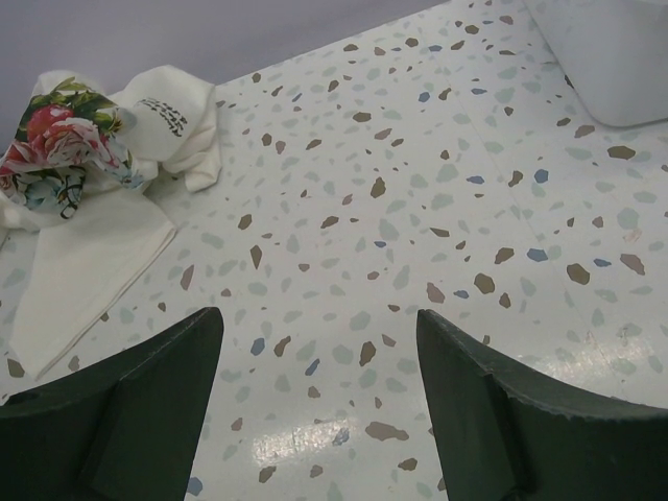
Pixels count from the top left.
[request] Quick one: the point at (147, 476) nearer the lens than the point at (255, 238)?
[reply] yes
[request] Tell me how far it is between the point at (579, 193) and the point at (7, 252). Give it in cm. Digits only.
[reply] 62.4
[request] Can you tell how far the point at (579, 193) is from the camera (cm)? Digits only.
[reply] 34.8
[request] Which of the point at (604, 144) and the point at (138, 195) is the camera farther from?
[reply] point at (138, 195)
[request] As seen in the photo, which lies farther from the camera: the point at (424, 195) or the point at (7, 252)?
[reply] point at (7, 252)
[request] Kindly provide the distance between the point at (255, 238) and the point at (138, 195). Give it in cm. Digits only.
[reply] 15.2
